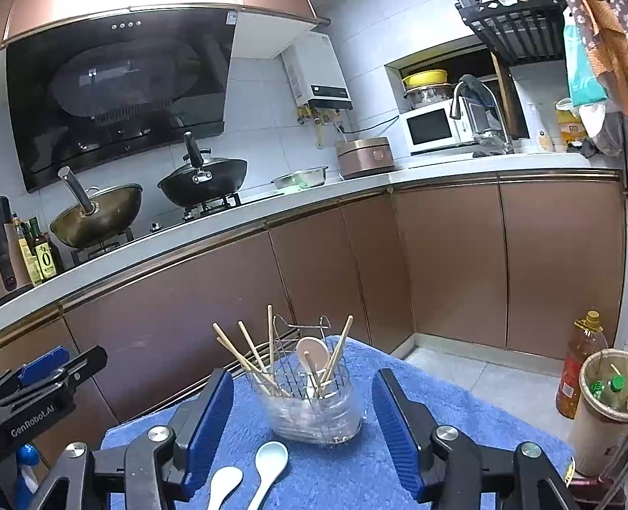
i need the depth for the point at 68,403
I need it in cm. 11 centimetres
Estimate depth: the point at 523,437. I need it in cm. 26 centimetres
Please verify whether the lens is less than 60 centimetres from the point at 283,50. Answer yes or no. no
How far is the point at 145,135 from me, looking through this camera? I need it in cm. 104 centimetres
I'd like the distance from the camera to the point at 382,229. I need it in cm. 114 centimetres
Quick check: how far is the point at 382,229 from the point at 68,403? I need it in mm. 1120 millimetres
